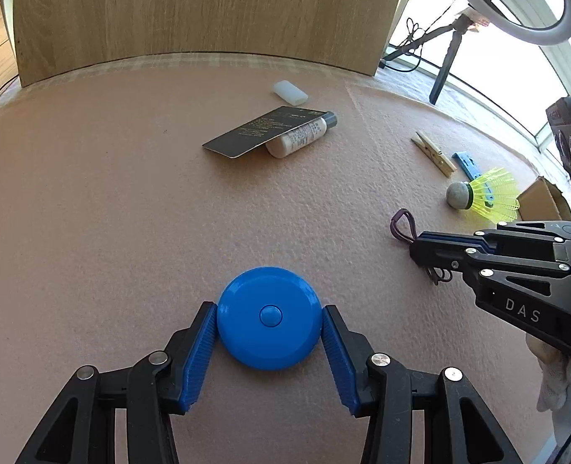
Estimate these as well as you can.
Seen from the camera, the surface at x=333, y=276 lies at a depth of 5.7 inches.
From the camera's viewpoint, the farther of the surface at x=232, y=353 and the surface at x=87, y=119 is the surface at x=87, y=119.
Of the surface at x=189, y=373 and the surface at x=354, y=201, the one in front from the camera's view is the surface at x=189, y=373.
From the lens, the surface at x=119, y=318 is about 4.2 inches away.
